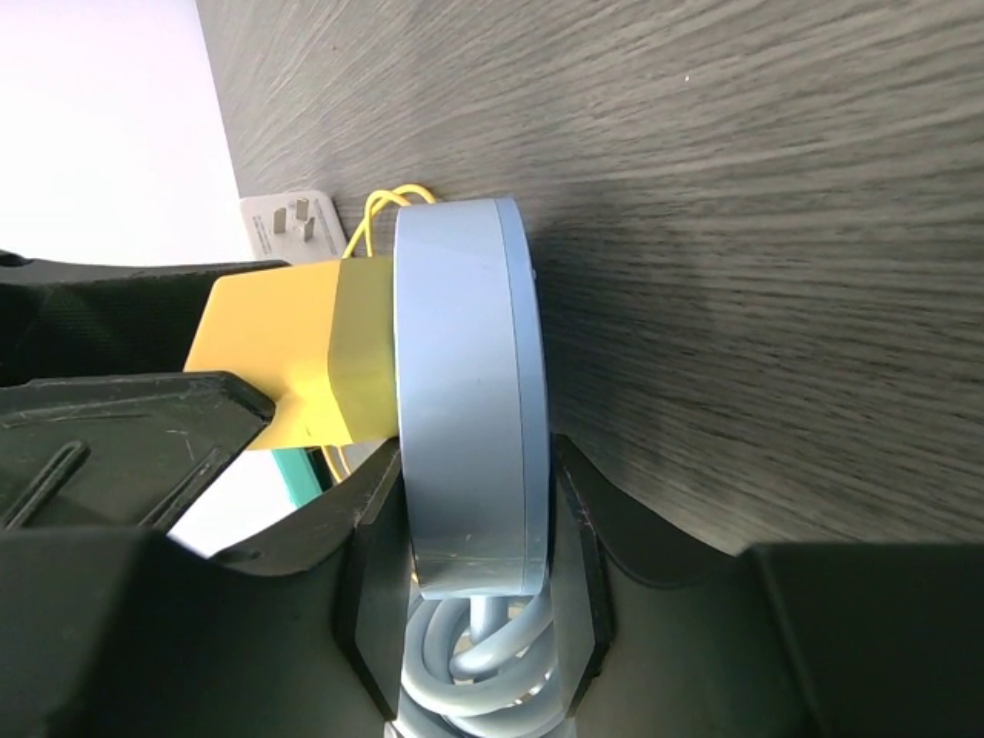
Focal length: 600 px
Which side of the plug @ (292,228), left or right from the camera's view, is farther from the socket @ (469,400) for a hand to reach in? left
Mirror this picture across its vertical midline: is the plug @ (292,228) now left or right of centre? right
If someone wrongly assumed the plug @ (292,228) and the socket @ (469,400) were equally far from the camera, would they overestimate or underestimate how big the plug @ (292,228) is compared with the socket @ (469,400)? underestimate
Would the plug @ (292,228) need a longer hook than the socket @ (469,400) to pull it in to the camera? yes
